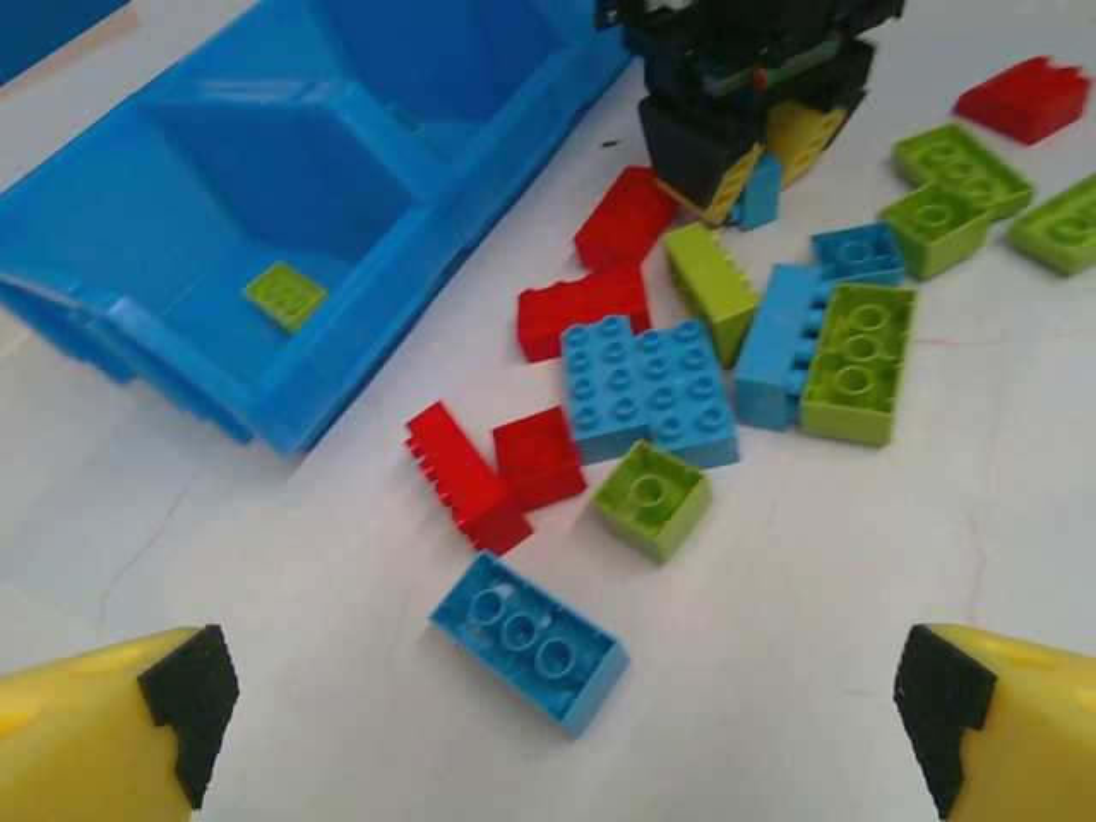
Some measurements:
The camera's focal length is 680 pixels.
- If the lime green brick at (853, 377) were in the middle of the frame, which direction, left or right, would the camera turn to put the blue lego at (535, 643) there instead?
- left
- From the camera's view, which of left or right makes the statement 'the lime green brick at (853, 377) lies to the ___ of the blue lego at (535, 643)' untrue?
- left
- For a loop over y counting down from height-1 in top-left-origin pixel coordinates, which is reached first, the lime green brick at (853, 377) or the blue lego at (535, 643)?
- the blue lego
